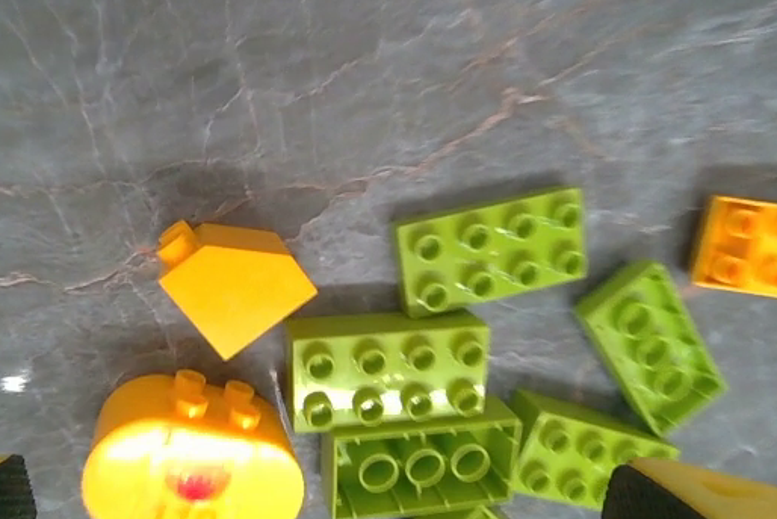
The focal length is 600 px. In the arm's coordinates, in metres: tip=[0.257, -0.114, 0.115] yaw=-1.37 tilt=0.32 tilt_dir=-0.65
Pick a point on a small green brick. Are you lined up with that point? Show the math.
Small green brick: at (371, 368)
Spot straight below the gripper: (257, 333)
Gap right in the image ≈ 0.036 m
Gap up in the image ≈ -0.019 m
Image right, in the arm's axes = (cos(yaw), sin(yaw)) = (cos(-1.37), sin(-1.37)) = (0.199, -0.980)
Image up, in the arm's axes = (-sin(yaw), cos(yaw)) = (0.980, 0.199)
Move = gap right × image right + gap up × image up = 0.036 × (0.199, -0.980) + (-0.019) × (0.980, 0.199) = (-0.011, -0.039) m
Goal = tip + move = (0.257, -0.114) + (-0.011, -0.039) = (0.246, -0.153) m
Distance to move = √((-0.011)² + (-0.039)²) = 0.041 m
Lined up (within 0.02 m)? 0.041 ≥ 0.02, so no
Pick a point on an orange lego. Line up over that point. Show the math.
Orange lego: at (236, 282)
Spot straight below the gripper: (257, 333)
Gap right in the image ≈ -0.005 m
Gap up in the image ≈ 0.015 m
Image right, in the arm's axes = (cos(yaw), sin(yaw)) = (cos(-1.37), sin(-1.37)) = (0.199, -0.980)
Image up, in the arm's axes = (-sin(yaw), cos(yaw)) = (0.980, 0.199)
Move = gap right × image right + gap up × image up = -0.005 × (0.199, -0.980) + 0.015 × (0.980, 0.199) = (0.014, 0.008) m
Goal = tip + move = (0.257, -0.114) + (0.014, 0.008) = (0.271, -0.106) m
Distance to move = √(0.014² + 0.008²) = 0.016 m
Lined up before moving (within 0.02 m)? 0.016 < 0.02, so yes
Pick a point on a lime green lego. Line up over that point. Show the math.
Lime green lego: at (637, 320)
Spot straight below the gripper: (257, 333)
Gap right in the image ≈ 0.139 m
Gap up in the image ≈ -0.016 m (measured in the arm's xy plane; from this camera angle, the point appears above the landing spot)
Image right, in the arm's axes = (cos(yaw), sin(yaw)) = (cos(-1.37), sin(-1.37)) = (0.199, -0.980)
Image up, in the arm's axes = (-sin(yaw), cos(yaw)) = (0.980, 0.199)
Move = gap right × image right + gap up × image up = 0.139 × (0.199, -0.980) + (-0.016) × (0.980, 0.199) = (0.012, -0.139) m
Goal = tip + move = (0.257, -0.114) + (0.012, -0.139) = (0.269, -0.253) m
Distance to move = √(0.012² + (-0.139)²) = 0.140 m
Lined up before moving (within 0.02 m)? 0.140 ≥ 0.02, so no
